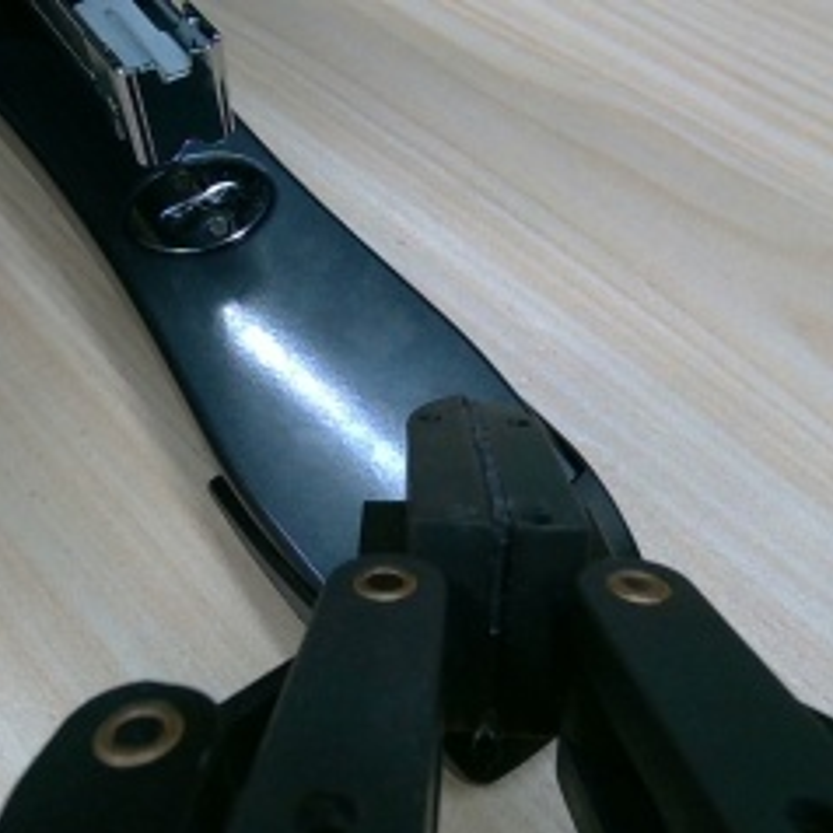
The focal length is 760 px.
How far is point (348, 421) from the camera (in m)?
0.121
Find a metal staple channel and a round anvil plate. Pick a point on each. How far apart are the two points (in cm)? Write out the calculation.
Metal staple channel: at (148, 54), depth ~ 12.1 cm
Round anvil plate: at (201, 201), depth ~ 14.1 cm
Difference in the image plane ~ 1.8 cm
Depth difference = 14.1 - 12.1 = 2.0 cm
Total distance = sqrt(difference in the image plane**2 + depth difference**2) = sqrt(1.8**2 + 2.0**2) = 2.7 cm
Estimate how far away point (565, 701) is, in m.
0.079
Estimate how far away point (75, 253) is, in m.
0.155
